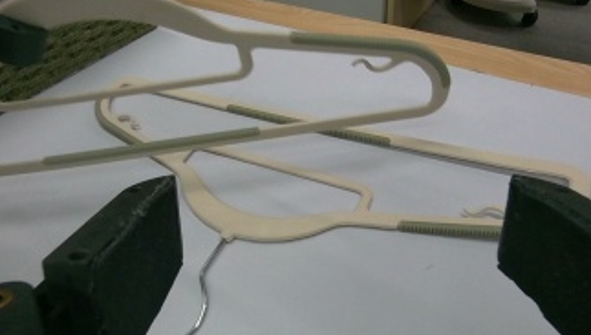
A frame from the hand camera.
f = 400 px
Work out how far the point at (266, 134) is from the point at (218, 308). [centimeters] 13 centimeters.
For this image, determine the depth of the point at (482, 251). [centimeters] 24 centimeters.
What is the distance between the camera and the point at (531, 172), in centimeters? 27 centimeters.
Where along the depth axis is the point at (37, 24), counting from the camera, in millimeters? 199 millimeters.
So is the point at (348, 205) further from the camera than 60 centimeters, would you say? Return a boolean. False
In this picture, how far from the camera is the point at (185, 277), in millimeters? 242 millimeters.
